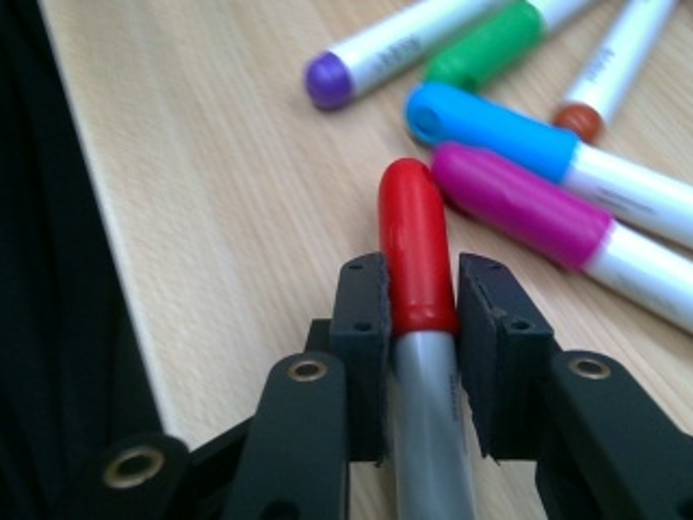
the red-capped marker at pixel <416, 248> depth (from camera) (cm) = 9
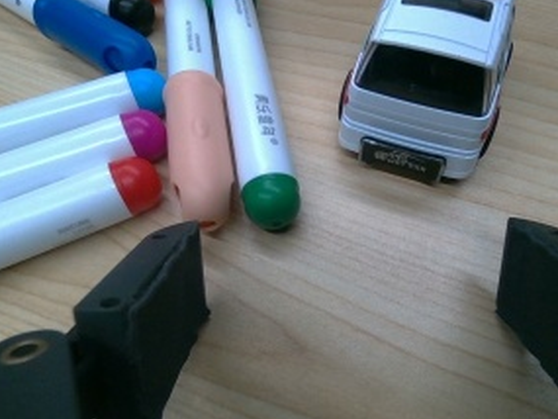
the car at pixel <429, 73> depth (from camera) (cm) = 10
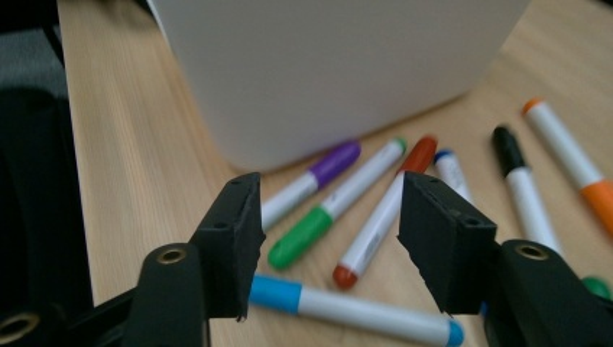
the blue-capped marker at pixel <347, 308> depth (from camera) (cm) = 17
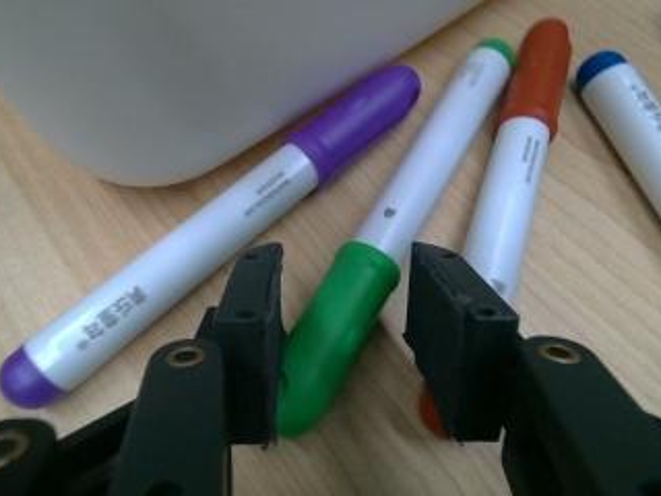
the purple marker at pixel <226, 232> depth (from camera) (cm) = 11
